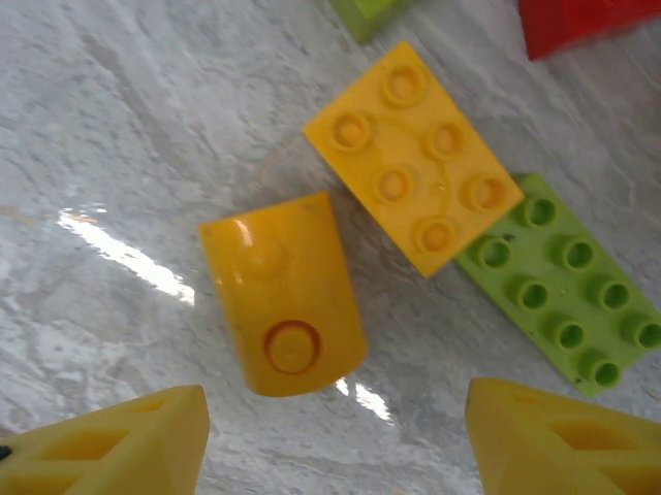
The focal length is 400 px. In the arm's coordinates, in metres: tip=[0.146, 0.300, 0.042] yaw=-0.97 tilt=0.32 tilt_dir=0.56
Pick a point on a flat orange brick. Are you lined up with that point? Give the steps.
Flat orange brick: pixel (423, 155)
Going straight down, the gripper lands at: (336, 397)
Gap right in the image ≈ 0.023 m
Gap up in the image ≈ 0.056 m
Image right, in the arm's axes = (cos(yaw), sin(yaw)) = (cos(-0.97), sin(-0.97)) = (0.565, -0.825)
Image up, in the arm's axes = (-sin(yaw), cos(yaw)) = (0.825, 0.565)
Move = gap right × image right + gap up × image up = 0.023 × (0.565, -0.825) + 0.056 × (0.825, 0.565) = (0.059, 0.013) m
New position = tip + move = (0.146, 0.300) + (0.059, 0.013) = (0.205, 0.313) m
Distance to move = √(0.059² + 0.013²) = 0.060 m
Lined up (within 0.02 m)? 0.060 ≥ 0.02, so no
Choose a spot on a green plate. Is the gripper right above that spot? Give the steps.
Green plate: pixel (558, 284)
Going straight down, the gripper lands at: (336, 397)
Gap right in the image ≈ 0.063 m
Gap up in the image ≈ 0.021 m
Image right, in the arm's axes = (cos(yaw), sin(yaw)) = (cos(-0.97), sin(-0.97)) = (0.565, -0.825)
Image up, in the arm's axes = (-sin(yaw), cos(yaw)) = (0.825, 0.565)
Move = gap right × image right + gap up × image up = 0.063 × (0.565, -0.825) + 0.021 × (0.825, 0.565) = (0.053, -0.040) m
New position = tip + move = (0.146, 0.300) + (0.053, -0.040) = (0.199, 0.260) m
Distance to move = √(0.053² + (-0.040)²) = 0.066 m
Lined up (within 0.02 m)? 0.066 ≥ 0.02, so no
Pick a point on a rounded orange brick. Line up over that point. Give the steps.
Rounded orange brick: pixel (284, 299)
Going straight down, the gripper lands at: (336, 397)
Gap right in the image ≈ -0.011 m
Gap up in the image ≈ 0.025 m
Image right, in the arm's axes = (cos(yaw), sin(yaw)) = (cos(-0.97), sin(-0.97)) = (0.565, -0.825)
Image up, in the arm's axes = (-sin(yaw), cos(yaw)) = (0.825, 0.565)
Move = gap right × image right + gap up × image up = -0.011 × (0.565, -0.825) + 0.025 × (0.825, 0.565) = (0.014, 0.023) m
New position = tip + move = (0.146, 0.300) + (0.014, 0.023) = (0.160, 0.323) m
Distance to move = √(0.014² + 0.023²) = 0.027 m
Lined up to begin with (within 0.02 m)? 0.027 ≥ 0.02, so no
